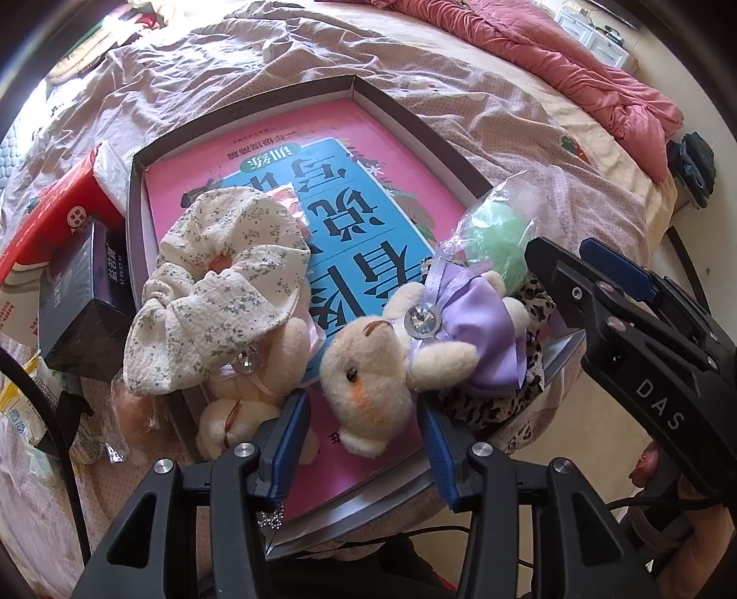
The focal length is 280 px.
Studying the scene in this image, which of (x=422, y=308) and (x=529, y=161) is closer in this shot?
(x=422, y=308)

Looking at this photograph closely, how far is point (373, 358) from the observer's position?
10.8 centimetres

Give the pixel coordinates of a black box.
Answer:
(83, 300)

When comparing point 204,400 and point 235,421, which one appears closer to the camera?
point 235,421

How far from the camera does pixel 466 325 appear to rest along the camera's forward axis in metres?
0.106

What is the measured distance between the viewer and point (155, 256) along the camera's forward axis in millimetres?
153

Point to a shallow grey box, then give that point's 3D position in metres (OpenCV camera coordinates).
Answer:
[427, 141], at (0.049, -0.144, 0.189)

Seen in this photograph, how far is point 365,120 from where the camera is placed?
8.39 inches

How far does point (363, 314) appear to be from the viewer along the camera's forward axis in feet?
0.522

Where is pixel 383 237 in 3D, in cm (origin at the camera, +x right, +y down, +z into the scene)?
(1.1, -5.4, 17.5)

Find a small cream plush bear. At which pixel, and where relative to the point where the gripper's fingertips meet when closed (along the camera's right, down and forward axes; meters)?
[258,383], offset (-0.046, -0.009, -0.017)

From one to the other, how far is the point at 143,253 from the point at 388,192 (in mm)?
175

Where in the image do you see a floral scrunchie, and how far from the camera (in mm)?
(217, 286), 98 mm

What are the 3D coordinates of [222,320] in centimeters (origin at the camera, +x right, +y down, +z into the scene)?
(-5.3, -0.1, 9.5)

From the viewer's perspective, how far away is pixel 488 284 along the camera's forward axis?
111 millimetres

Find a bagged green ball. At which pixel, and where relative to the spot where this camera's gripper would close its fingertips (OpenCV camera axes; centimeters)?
(498, 231), offset (7.2, -8.4, 0.5)

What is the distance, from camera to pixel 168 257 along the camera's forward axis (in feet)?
0.361

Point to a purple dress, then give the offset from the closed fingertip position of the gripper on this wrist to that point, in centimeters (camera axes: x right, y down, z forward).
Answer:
[482, 326], offset (4.6, -3.3, -2.6)

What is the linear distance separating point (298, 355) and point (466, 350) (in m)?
0.067

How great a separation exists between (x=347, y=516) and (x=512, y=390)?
0.093m

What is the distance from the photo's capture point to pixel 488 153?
22.6cm

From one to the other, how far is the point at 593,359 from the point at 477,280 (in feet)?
0.192

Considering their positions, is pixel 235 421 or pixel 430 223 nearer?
pixel 235 421
